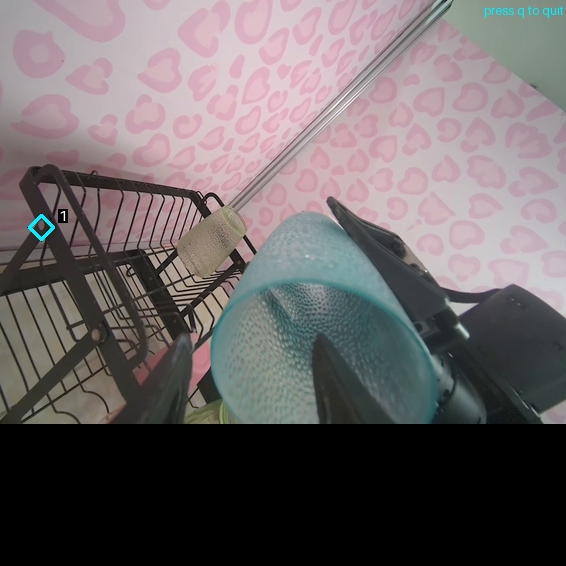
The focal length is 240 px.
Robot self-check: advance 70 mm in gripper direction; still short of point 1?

Yes

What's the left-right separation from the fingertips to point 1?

166 mm left

